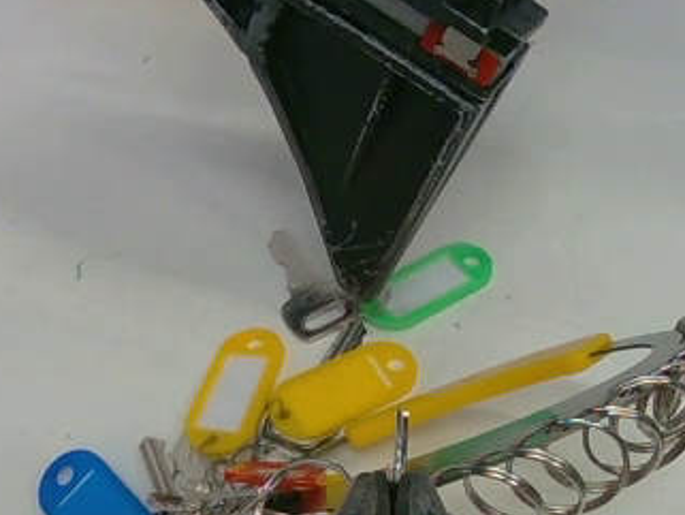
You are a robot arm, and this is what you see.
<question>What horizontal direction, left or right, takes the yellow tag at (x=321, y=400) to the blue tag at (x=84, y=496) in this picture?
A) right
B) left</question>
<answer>B</answer>
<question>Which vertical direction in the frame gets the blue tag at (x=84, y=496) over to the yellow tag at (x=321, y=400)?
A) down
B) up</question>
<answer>B</answer>
